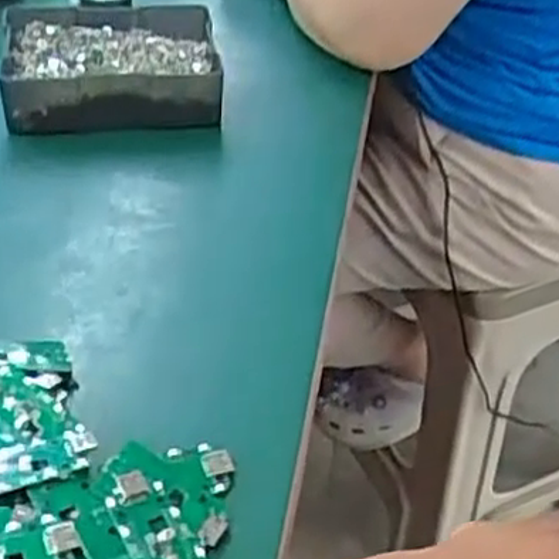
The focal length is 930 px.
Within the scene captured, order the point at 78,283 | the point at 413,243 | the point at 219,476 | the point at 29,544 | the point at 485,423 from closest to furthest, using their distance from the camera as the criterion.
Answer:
the point at 29,544, the point at 219,476, the point at 78,283, the point at 413,243, the point at 485,423

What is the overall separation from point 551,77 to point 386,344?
0.378 meters

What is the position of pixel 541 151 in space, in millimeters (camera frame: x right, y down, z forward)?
(245, -120, 872)

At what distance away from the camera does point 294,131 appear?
729 millimetres

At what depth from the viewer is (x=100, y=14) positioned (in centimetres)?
75.1

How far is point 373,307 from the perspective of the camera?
103.4 cm

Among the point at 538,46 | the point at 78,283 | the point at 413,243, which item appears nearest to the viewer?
the point at 78,283

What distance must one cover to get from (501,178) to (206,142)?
32.0cm

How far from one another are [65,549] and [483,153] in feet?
1.957

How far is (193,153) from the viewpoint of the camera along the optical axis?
69.2 cm

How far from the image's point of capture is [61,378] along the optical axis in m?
0.492

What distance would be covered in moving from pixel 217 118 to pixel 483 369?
44.5 cm

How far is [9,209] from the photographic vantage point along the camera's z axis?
0.628 meters

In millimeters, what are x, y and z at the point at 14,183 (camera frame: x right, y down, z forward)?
(-187, -68, 658)

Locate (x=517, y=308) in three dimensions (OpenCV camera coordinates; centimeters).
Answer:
(24.5, 3.0, 95.9)

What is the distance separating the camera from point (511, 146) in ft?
2.855

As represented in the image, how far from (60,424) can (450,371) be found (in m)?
0.684

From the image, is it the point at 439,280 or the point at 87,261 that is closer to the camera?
the point at 87,261

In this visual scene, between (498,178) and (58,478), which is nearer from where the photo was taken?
(58,478)

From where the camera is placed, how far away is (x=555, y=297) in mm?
972

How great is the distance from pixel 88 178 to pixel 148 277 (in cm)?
13.1

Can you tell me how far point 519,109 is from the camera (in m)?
0.850
